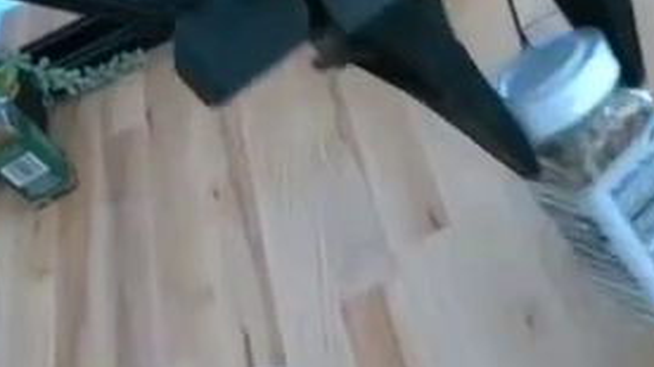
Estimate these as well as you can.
how far away is point (422, 164) from the camera in this shot
Answer:
21.5 in
how far away is point (84, 363) from the camera in this shot
Answer:
22.5 in
how far away is point (633, 197) from the camera in this shot
Answer:
9.6 in
how far away is point (337, 10) from the camera in this shot
Answer:
8.2 in
how far away is point (46, 159) from the camera in this shot
Answer:
26.6 in
